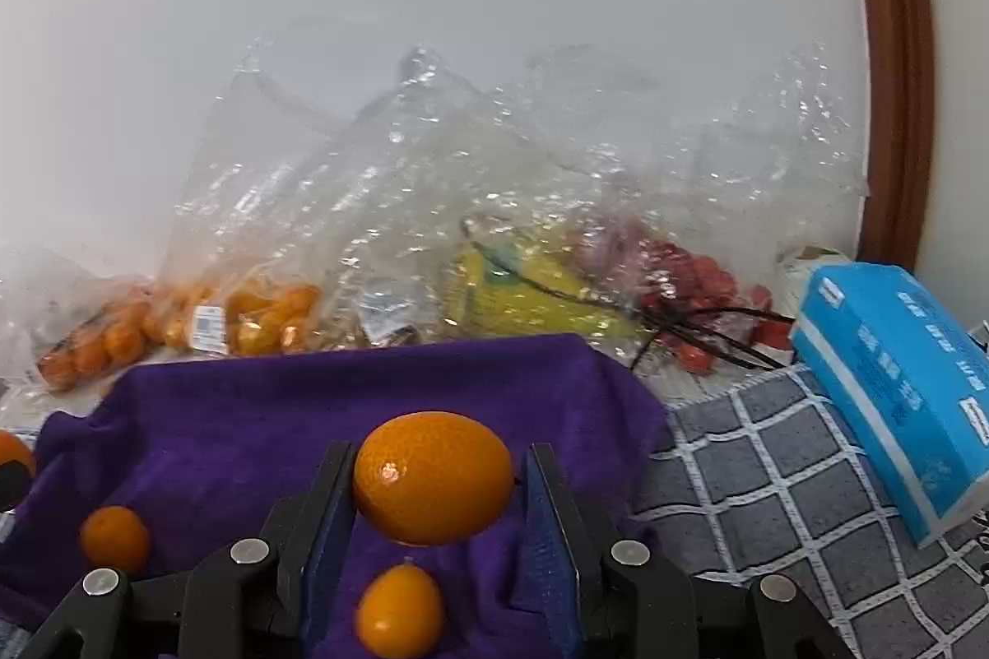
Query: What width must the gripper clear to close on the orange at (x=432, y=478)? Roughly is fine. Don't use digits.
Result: thirty-five millimetres
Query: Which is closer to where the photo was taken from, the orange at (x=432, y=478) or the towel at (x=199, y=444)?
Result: the orange
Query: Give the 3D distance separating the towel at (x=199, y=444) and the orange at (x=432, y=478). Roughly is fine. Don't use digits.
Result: two hundred fifty-seven millimetres
